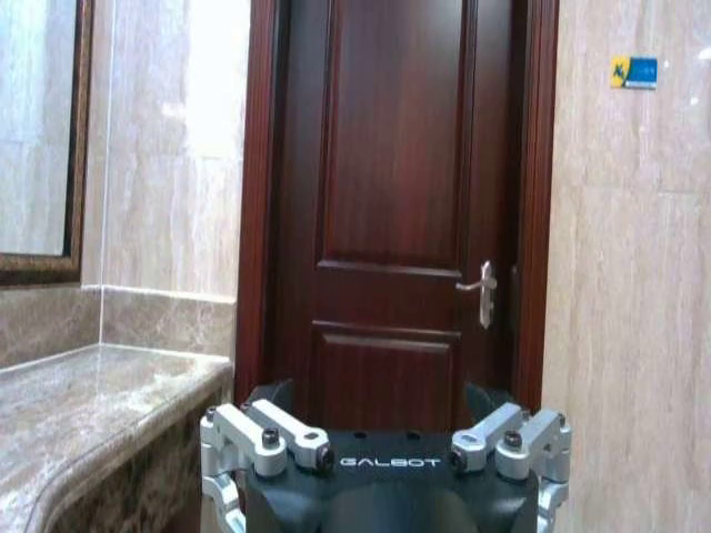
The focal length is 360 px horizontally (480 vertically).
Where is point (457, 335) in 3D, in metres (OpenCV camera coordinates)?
(0.292, 0.151, 1.090)

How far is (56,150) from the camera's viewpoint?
3.254 feet

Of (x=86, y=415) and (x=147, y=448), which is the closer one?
(x=86, y=415)

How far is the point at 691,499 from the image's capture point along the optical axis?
973 mm

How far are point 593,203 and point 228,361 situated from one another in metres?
1.052

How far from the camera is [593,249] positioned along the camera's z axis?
0.985 metres

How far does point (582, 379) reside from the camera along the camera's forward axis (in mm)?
979

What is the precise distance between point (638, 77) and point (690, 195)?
0.934 ft

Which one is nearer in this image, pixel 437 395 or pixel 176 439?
pixel 176 439

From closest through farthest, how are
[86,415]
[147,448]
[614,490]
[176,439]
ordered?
[86,415] < [147,448] < [176,439] < [614,490]

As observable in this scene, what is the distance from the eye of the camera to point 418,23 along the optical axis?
109.8 centimetres

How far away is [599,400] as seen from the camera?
977mm

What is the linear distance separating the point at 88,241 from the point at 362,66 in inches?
33.61

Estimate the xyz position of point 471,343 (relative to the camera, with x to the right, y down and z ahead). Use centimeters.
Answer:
(33.6, 16.9, 108.9)

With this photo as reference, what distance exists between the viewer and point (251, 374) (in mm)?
972

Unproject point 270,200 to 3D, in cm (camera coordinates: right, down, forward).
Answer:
(-25.1, -14.4, 99.7)

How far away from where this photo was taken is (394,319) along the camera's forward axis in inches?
42.97

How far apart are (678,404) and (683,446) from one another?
0.284 feet

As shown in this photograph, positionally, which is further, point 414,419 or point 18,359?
point 414,419

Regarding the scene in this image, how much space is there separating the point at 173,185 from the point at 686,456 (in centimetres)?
151.6

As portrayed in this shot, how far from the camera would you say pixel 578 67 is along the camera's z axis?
989 millimetres

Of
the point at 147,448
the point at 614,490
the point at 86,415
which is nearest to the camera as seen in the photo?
the point at 86,415

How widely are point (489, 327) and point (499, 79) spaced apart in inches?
22.34
